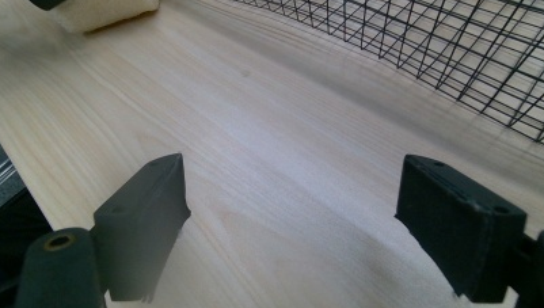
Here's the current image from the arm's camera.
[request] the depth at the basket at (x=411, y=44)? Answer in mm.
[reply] I'd say 192 mm.
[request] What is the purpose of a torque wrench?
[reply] A torque wrench is used to tighten a fastener to a specified torque.
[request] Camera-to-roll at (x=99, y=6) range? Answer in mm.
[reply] Approximately 243 mm.
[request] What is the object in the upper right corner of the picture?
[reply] A black wire mesh basket or rack
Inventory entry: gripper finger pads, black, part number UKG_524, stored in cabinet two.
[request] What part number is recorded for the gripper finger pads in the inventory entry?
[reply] The recorded part number is UKG_524.
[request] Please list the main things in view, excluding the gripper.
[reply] Pale wood-grain surface, black wire mesh, cream object
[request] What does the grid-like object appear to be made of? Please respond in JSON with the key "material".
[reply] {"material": "metal wire"}
